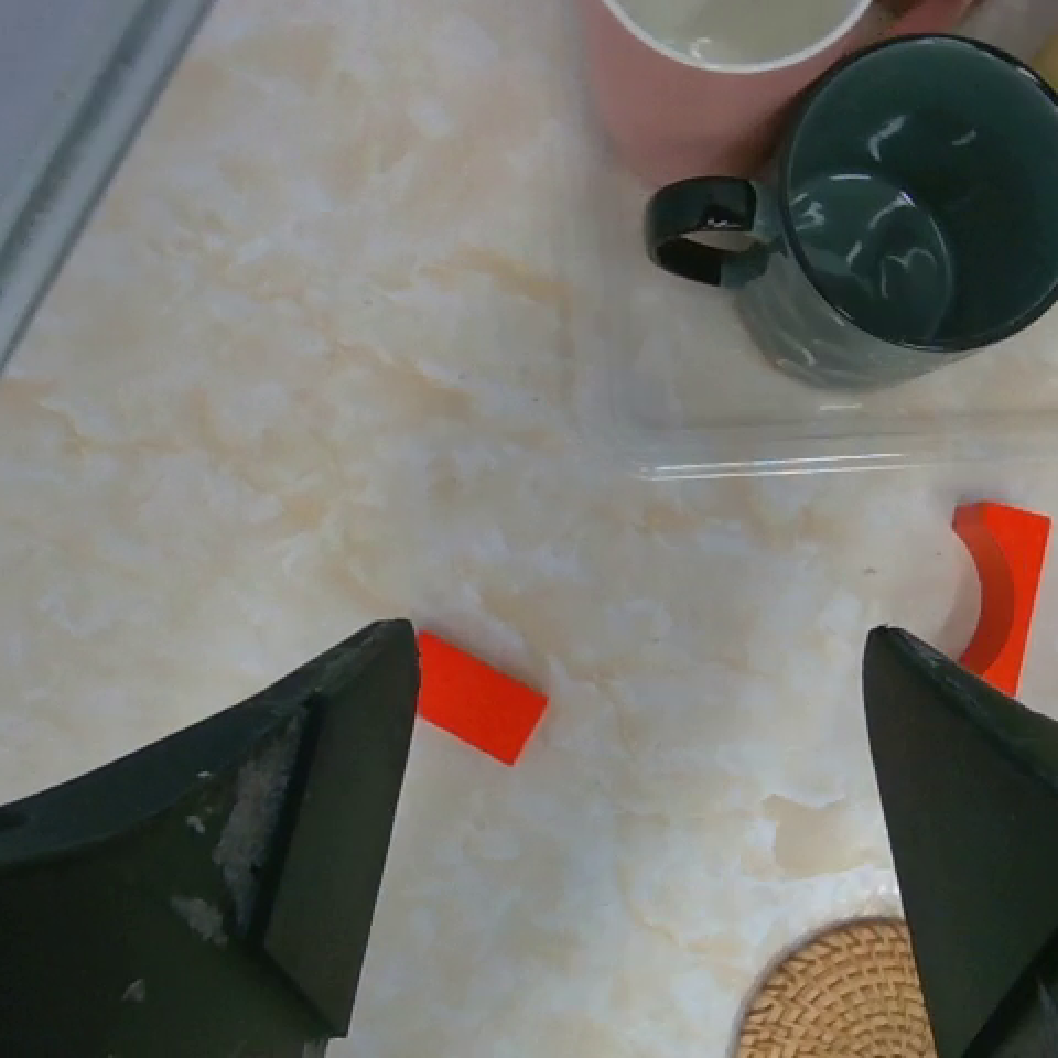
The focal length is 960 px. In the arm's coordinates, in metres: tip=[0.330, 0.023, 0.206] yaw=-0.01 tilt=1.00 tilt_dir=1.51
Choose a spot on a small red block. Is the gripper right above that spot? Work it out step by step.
Small red block: at (477, 704)
Where the gripper would land: (585, 650)
Error right in the picture ≈ -0.037 m
Error up in the picture ≈ -0.018 m
Picture right, in the arm's axes = (cos(yaw), sin(yaw)) = (cos(-0.01), sin(-0.01)) = (1.000, -0.010)
Picture up, in the arm's axes = (-sin(yaw), cos(yaw)) = (0.010, 1.000)
Move = error right × picture right + error up × picture up = -0.037 × (1.000, -0.010) + (-0.018) × (0.010, 1.000) = (-0.037, -0.018) m
Target = tip + move = (0.330, 0.023) + (-0.037, -0.018) = (0.293, 0.005) m
Distance to move = √((-0.037)² + (-0.018)²) = 0.041 m
Lined up (within 0.02 m)? 0.041 ≥ 0.02, so no
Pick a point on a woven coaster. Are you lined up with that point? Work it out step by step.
Woven coaster: at (834, 1008)
Where the gripper would land: (585, 650)
Error right in the picture ≈ 0.087 m
Error up in the picture ≈ -0.123 m
Picture right, in the arm's axes = (cos(yaw), sin(yaw)) = (cos(-0.01), sin(-0.01)) = (1.000, -0.010)
Picture up, in the arm's axes = (-sin(yaw), cos(yaw)) = (0.010, 1.000)
Move = error right × picture right + error up × picture up = 0.087 × (1.000, -0.010) + (-0.123) × (0.010, 1.000) = (0.086, -0.124) m
Target = tip + move = (0.330, 0.023) + (0.086, -0.124) = (0.416, -0.101) m
Distance to move = √(0.086² + (-0.124)²) = 0.151 m
Lined up (within 0.02 m)? 0.151 ≥ 0.02, so no
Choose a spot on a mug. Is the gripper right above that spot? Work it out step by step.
Mug: at (911, 221)
Where the gripper would land: (585, 650)
Error right in the picture ≈ 0.112 m
Error up in the picture ≈ 0.151 m
Picture right, in the arm's axes = (cos(yaw), sin(yaw)) = (cos(-0.01), sin(-0.01)) = (1.000, -0.010)
Picture up, in the arm's axes = (-sin(yaw), cos(yaw)) = (0.010, 1.000)
Move = error right × picture right + error up × picture up = 0.112 × (1.000, -0.010) + 0.151 × (0.010, 1.000) = (0.114, 0.150) m
Target = tip + move = (0.330, 0.023) + (0.114, 0.150) = (0.444, 0.173) m
Distance to move = √(0.114² + 0.150²) = 0.188 m
Lined up (within 0.02 m)? 0.188 ≥ 0.02, so no
